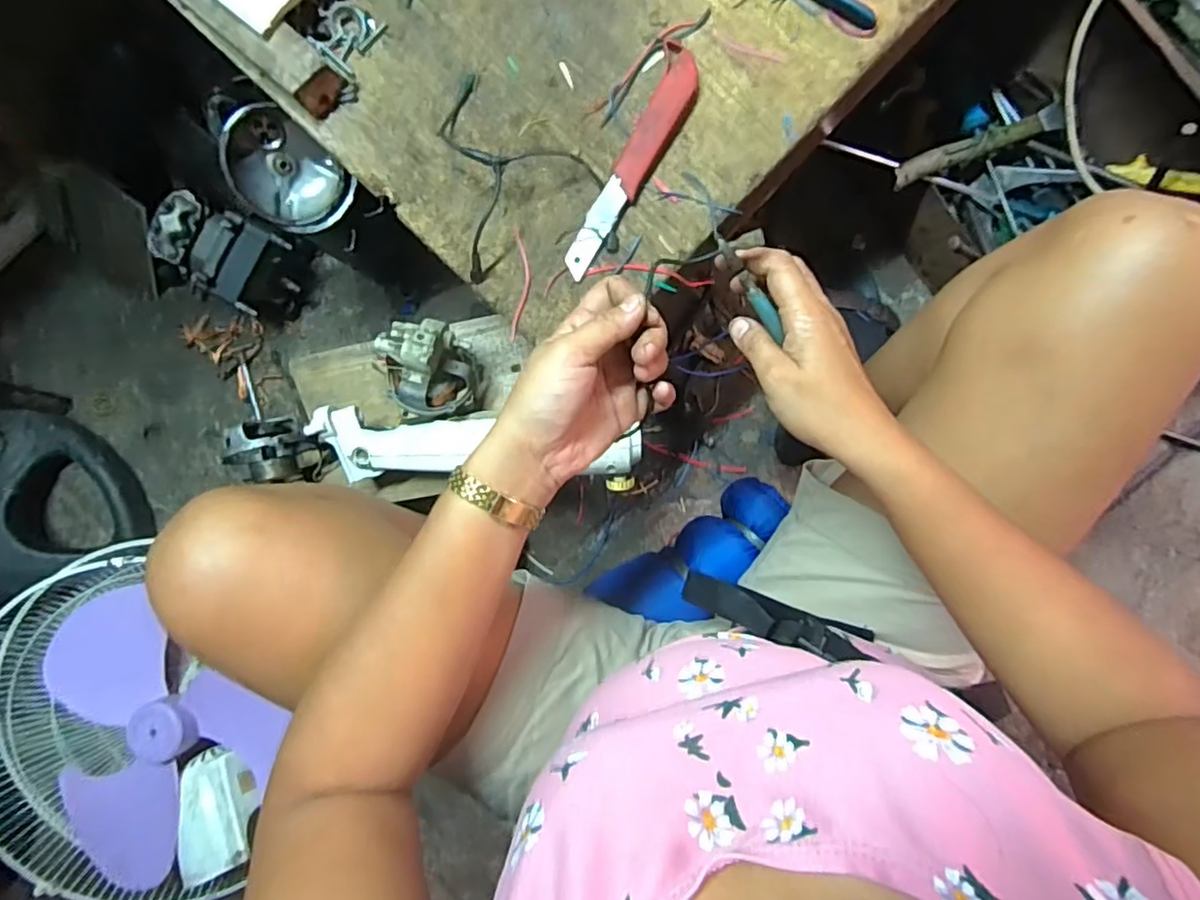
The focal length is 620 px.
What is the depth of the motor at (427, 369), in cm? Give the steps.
Opposite edges: (385, 369), (480, 369)
Physical size across the view ≈ 9.6 cm
Apparent size = 480 - 385 = 95 px
Distance = focal length * physical size / apparent size = 620 * 9.6 / 95 = 62.7 cm
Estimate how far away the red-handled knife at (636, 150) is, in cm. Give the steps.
Opposite edges: (688, 50), (579, 282)
Physical size across the view ≈ 20.2 cm
Apparent size = sqrt((688 - 579)^2 + (282 - 50)^2) = 256 px
Distance = focal length * physical size / apparent size = 620 * 20.2 / 256 = 48.9 cm
